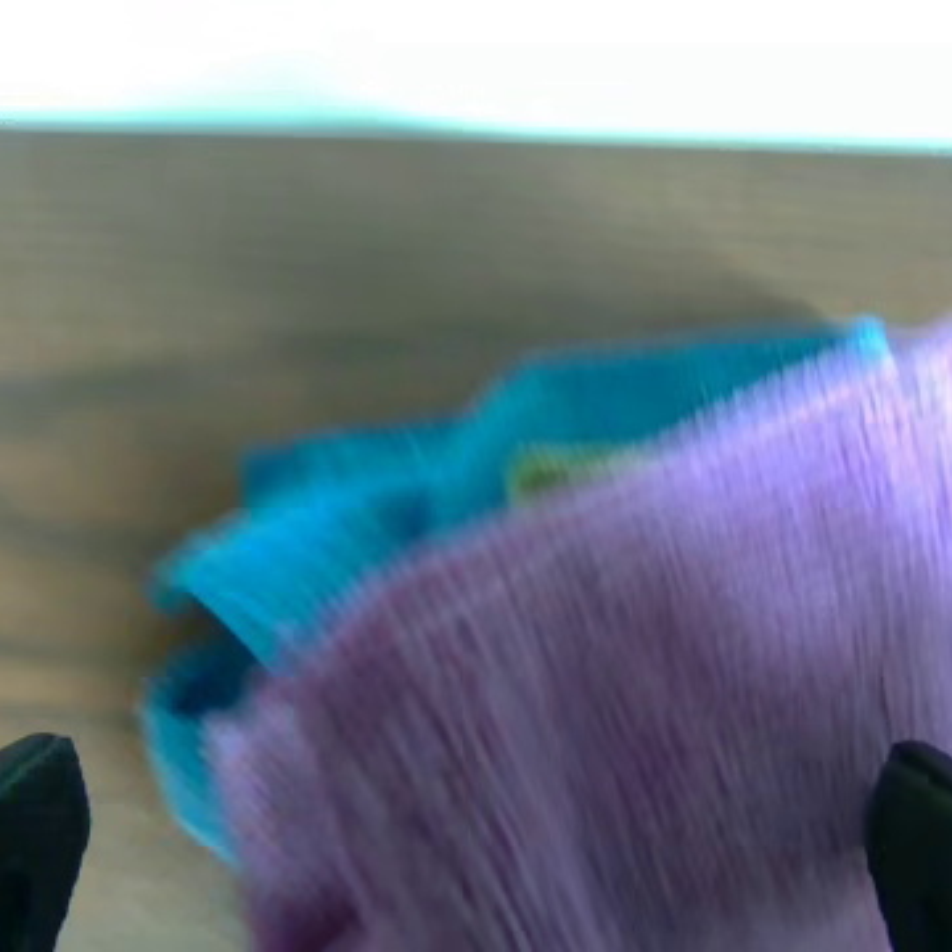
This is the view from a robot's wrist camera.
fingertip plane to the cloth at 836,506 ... 3.5 centimetres
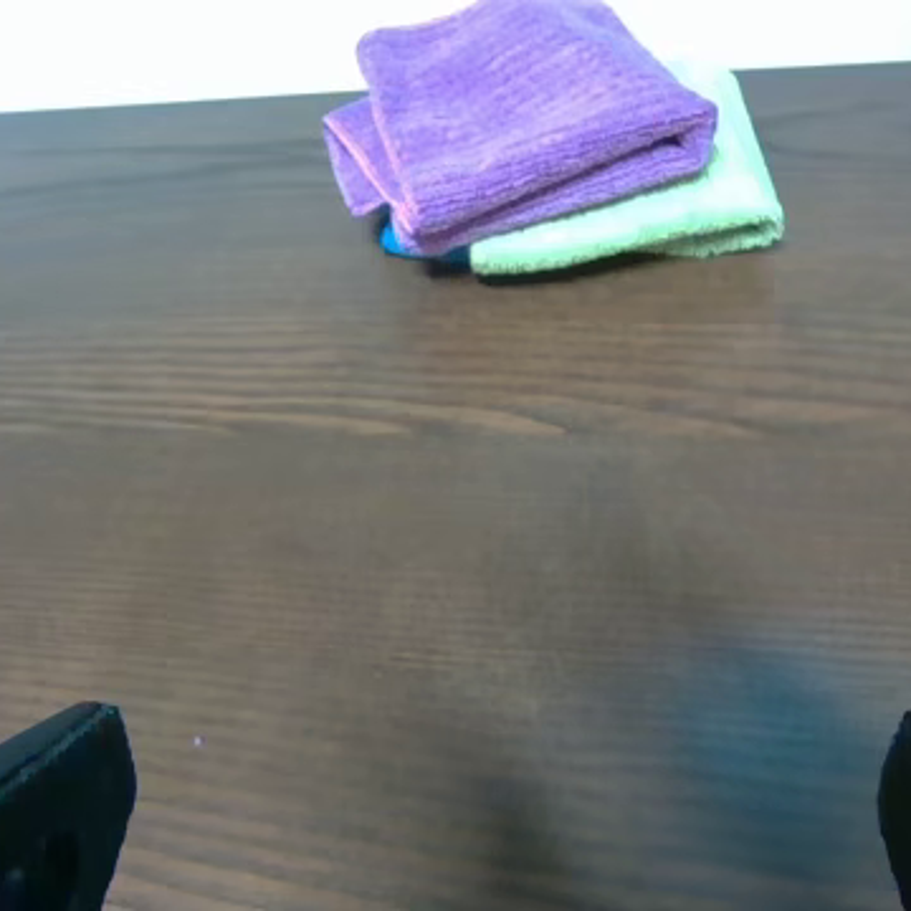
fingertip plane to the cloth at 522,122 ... 31.8 centimetres
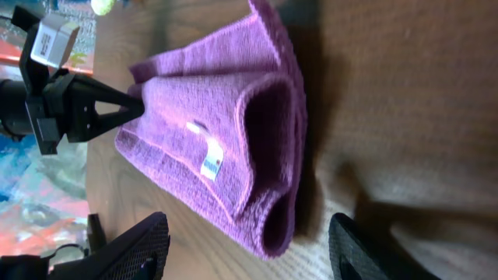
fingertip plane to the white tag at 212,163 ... 5.3 centimetres
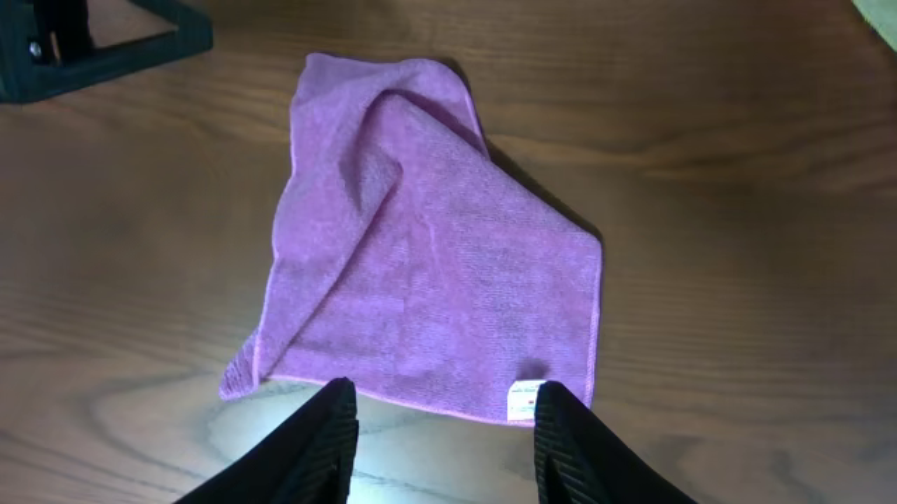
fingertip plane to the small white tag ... 17.1 centimetres
